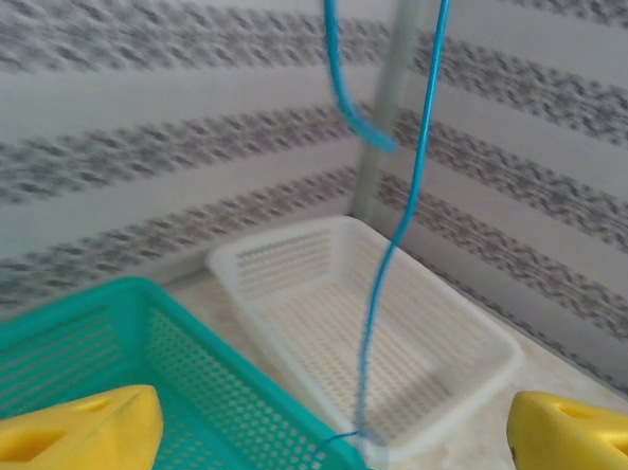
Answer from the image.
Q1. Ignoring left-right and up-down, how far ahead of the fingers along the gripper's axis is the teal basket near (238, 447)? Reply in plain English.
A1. Projected onto the approach axis, the distance from the fingertips to the teal basket comes to 9.0 inches.

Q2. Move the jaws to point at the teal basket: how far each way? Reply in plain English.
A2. The horizontal and vertical correction to target the teal basket is 3.9 inches to the left and 11.5 inches down.

